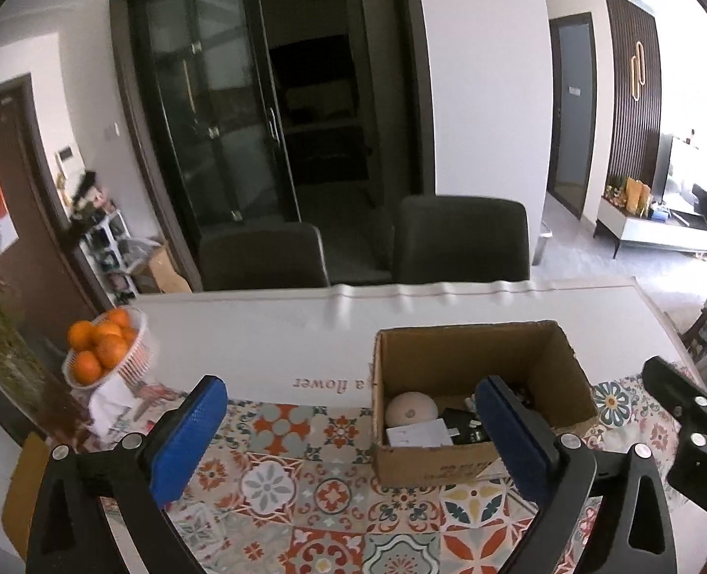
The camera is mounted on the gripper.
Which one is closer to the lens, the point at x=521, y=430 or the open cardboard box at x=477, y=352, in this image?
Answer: The point at x=521, y=430.
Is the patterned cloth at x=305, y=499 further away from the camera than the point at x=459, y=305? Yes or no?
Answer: No.
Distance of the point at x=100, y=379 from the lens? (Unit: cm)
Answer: 41.6cm.
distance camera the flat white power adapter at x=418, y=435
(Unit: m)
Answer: 0.330m.
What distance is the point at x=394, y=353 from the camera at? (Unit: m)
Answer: 0.366m.
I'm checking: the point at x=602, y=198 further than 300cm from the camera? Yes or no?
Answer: No.
